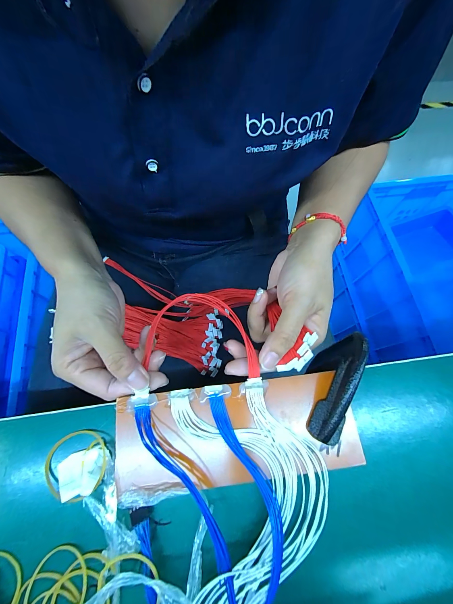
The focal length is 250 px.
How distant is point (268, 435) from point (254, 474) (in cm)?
2.9

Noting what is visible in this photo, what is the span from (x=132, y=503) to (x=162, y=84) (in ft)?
0.972

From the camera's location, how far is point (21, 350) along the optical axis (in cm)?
50.6

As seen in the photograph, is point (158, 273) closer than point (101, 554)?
No

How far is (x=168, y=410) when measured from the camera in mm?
205

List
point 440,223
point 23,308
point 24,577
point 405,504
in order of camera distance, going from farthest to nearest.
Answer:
point 440,223
point 23,308
point 405,504
point 24,577

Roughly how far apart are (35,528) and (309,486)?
20.8 cm

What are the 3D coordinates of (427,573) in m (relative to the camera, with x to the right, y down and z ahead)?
(0.224, 0.301, 0.274)

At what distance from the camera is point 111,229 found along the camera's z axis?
334 mm

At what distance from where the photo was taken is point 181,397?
0.665ft

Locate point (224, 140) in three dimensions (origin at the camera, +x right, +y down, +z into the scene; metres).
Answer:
(-0.002, -0.134, 0.203)

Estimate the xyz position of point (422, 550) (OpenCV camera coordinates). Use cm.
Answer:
(22.6, 28.7, 28.4)

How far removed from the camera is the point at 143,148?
203 mm

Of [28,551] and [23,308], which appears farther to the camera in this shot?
[23,308]

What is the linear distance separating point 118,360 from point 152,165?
168 millimetres

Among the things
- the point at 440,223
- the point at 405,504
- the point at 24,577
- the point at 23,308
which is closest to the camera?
the point at 24,577

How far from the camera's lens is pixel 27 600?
16.8 cm

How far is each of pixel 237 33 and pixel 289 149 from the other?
83mm

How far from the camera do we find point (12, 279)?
0.624m

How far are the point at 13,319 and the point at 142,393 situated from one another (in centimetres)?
61.6

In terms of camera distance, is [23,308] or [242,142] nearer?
[242,142]

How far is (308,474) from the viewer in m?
0.190

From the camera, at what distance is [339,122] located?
0.695 feet
